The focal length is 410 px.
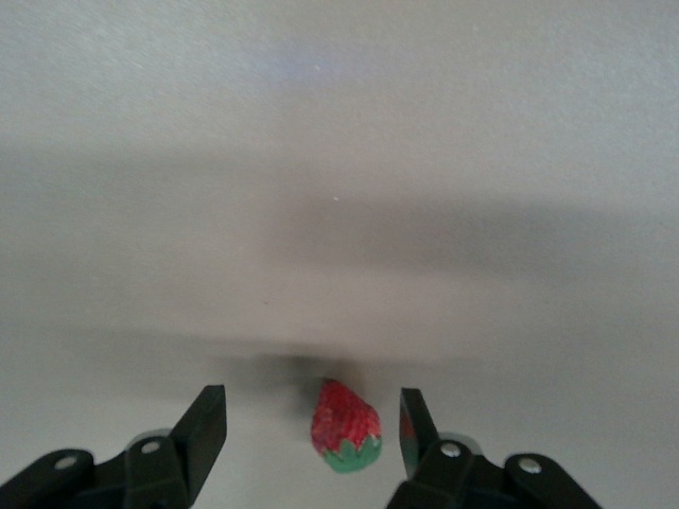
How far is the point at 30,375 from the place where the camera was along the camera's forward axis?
0.638 ft

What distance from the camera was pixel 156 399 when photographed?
200 mm

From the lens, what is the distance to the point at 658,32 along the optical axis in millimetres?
157

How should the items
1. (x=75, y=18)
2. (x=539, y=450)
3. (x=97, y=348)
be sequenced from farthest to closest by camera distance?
(x=539, y=450) > (x=97, y=348) > (x=75, y=18)

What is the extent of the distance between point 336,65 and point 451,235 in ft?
0.277

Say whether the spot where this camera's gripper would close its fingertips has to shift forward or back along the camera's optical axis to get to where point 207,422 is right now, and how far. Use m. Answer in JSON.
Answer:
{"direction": "back", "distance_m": 0.032}

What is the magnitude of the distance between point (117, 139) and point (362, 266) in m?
0.114

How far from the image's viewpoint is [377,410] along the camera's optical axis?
0.203 m

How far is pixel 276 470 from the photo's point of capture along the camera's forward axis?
0.697 ft

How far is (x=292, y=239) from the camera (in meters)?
0.178

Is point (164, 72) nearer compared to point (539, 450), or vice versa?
point (164, 72)

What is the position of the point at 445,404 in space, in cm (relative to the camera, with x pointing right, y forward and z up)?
(5.1, 20.3, -7.4)

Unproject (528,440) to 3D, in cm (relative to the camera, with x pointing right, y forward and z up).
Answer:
(9.6, 21.0, -9.5)

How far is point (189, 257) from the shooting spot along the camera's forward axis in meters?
0.180

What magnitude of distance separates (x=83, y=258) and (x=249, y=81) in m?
0.106

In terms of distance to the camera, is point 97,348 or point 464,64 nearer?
point 464,64

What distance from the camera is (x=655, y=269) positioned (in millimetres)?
185

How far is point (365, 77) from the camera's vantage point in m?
0.160

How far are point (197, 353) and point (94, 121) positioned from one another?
0.109 meters

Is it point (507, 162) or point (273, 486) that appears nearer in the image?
point (507, 162)

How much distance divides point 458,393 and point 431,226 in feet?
0.283

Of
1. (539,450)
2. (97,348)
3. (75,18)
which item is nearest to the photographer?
(75,18)

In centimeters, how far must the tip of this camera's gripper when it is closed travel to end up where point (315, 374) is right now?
3.4

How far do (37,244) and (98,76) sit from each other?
0.077 metres

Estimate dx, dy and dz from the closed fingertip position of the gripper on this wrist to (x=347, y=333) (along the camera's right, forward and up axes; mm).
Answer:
(13, 27, 24)

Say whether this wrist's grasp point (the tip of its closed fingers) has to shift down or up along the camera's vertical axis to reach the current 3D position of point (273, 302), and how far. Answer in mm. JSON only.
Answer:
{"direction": "up", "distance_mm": 39}

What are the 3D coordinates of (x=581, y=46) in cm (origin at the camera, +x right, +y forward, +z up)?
(9.3, 15.8, 8.2)
